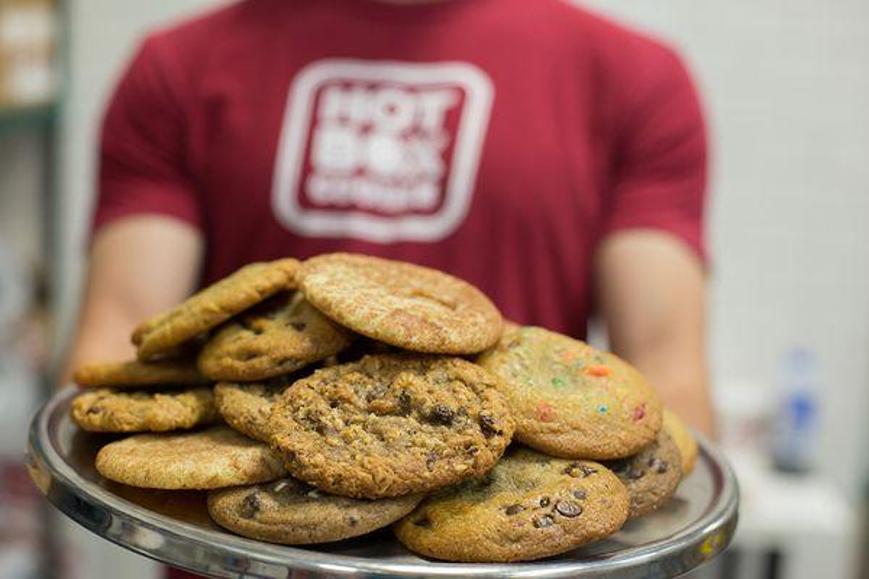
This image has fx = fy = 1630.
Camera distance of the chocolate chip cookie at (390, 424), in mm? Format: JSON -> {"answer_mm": 650}
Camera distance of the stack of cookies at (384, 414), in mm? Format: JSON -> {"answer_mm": 654}
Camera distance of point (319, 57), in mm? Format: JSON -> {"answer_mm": 980}
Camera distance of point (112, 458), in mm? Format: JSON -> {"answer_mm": 654}
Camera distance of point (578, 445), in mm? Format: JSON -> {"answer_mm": 665}
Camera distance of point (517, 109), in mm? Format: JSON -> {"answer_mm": 966}
